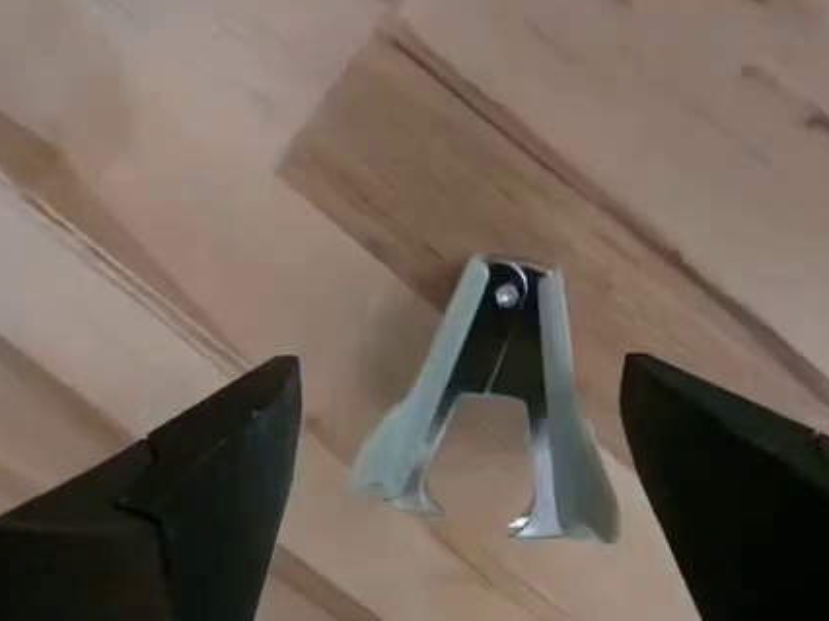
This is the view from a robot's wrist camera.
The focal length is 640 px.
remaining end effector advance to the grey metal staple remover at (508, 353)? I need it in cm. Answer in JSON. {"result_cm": 0.9}
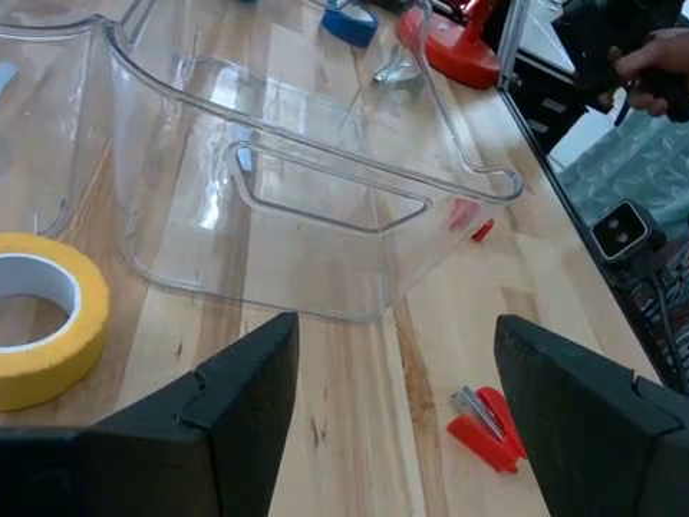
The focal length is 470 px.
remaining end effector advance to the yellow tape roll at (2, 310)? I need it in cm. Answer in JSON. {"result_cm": 7.1}
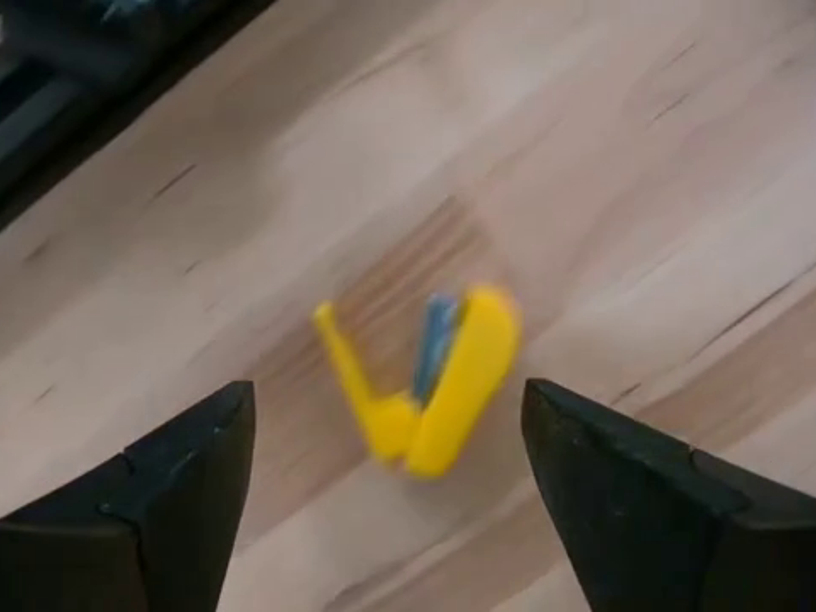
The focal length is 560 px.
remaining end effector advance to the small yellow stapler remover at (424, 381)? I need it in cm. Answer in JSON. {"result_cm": 0.6}
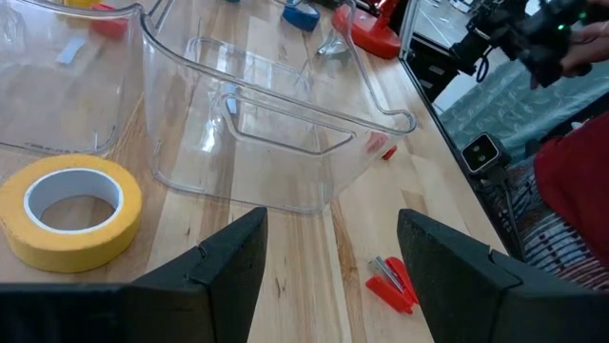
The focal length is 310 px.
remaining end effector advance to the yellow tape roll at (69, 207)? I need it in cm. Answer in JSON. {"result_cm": 7.1}
